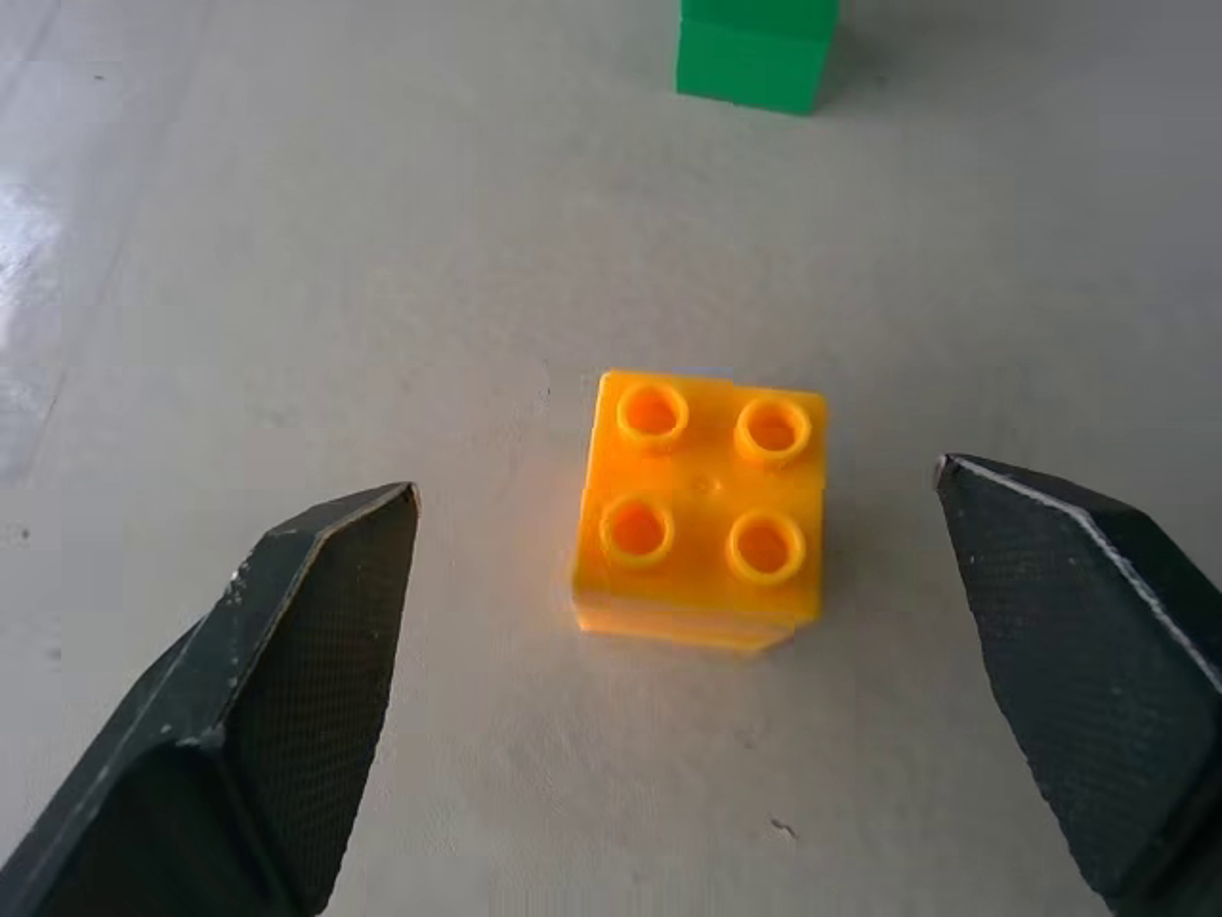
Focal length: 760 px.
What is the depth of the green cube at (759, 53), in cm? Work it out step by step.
Physical span ≈ 3.1 cm
Edge pixels: (679, 48), (828, 58)
Apparent span = √((828 − 679)² + (58 − 48)²) = 149 px
Depth = focal length × physical span / apparent span = 760 × 3.1 / 149 = 15.8 cm
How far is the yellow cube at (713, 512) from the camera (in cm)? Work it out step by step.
Physical span ≈ 3.2 cm
Edge pixels: (583, 496), (824, 526)
Apparent span = √((824 − 583)² + (526 − 496)²) = 243 px
Depth = focal length × physical span / apparent span = 760 × 3.2 / 243 = 10.0 cm
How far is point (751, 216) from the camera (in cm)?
15.9
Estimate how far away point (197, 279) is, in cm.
15.5
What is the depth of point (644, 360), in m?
0.147
